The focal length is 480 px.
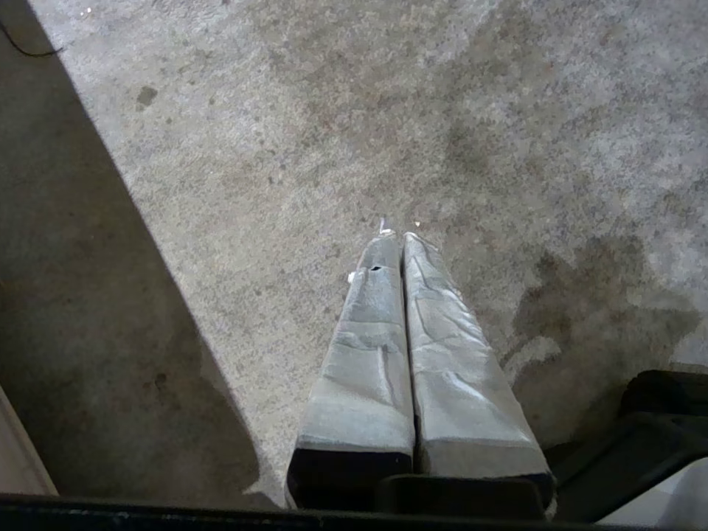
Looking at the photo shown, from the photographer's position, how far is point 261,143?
0.542 meters

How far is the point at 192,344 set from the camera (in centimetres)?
55.6

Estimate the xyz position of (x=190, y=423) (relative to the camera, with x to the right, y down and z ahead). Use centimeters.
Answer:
(-19.4, 18.8, 56.1)

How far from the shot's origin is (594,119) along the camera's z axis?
0.535 metres

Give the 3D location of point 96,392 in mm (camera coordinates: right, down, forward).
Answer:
(-305, 151, 559)

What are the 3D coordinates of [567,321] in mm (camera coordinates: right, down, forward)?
(247, 66, 550)

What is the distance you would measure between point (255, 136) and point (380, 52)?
169 millimetres

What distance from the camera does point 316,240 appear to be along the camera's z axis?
54.7 centimetres

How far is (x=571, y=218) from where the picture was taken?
542 millimetres

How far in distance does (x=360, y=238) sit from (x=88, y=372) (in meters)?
0.358

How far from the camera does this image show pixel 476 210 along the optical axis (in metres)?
0.543

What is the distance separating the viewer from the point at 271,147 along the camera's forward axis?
1.779 feet

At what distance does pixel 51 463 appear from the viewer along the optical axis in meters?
0.563

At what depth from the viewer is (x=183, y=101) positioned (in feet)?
1.774

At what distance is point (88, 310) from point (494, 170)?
496 mm

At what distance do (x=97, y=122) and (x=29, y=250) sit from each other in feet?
0.556

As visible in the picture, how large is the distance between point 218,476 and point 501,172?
48.7 cm

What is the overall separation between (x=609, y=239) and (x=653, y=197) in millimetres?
68
